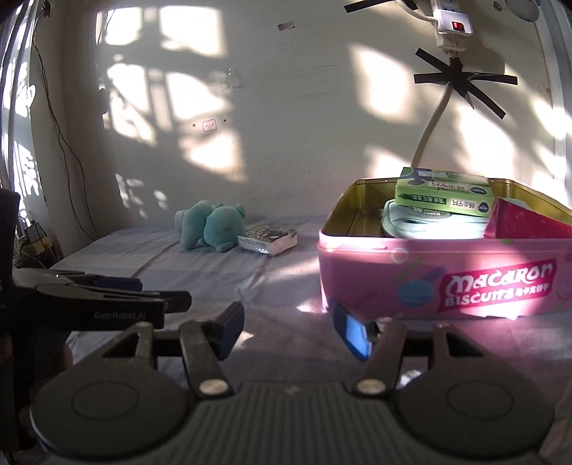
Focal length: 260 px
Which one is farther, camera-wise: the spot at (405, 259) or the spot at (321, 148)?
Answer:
The spot at (321, 148)
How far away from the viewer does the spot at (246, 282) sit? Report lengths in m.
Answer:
~0.308 meters
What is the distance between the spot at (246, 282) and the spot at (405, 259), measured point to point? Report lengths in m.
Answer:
~0.188 meters
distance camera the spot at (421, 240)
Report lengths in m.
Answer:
~0.176 meters
